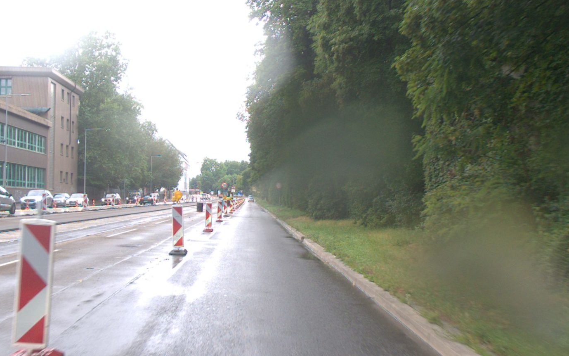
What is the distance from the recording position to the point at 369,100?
23.1 m

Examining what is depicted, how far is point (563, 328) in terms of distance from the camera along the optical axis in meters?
7.01

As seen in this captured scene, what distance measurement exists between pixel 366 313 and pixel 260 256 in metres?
8.65

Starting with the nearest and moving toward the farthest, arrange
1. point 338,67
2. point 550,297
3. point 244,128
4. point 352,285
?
point 550,297
point 352,285
point 338,67
point 244,128

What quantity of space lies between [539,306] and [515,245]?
5.35 meters

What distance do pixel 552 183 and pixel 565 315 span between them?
5.69 m

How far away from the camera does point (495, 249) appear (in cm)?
1320

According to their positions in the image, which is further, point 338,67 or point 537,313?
point 338,67

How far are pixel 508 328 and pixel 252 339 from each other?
2.67 metres

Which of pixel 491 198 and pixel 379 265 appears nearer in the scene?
pixel 491 198

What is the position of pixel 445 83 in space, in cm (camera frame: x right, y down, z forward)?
(300, -168, 1262)

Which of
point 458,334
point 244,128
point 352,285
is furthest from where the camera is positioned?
point 244,128

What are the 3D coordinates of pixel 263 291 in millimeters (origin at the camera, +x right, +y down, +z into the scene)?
(-360, 1803, 11023)

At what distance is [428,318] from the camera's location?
26.4 feet

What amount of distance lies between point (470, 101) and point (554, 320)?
19.1 ft

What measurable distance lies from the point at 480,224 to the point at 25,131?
73456 millimetres

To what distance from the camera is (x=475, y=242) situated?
13.3 m

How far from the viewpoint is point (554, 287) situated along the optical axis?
383 inches

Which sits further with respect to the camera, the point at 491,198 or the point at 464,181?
the point at 464,181

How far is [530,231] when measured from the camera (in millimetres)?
11087

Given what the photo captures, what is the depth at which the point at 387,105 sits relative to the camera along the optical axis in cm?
2239

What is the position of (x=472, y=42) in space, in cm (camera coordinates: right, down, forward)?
(321, -221, 1159)

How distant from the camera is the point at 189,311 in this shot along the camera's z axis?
9054mm
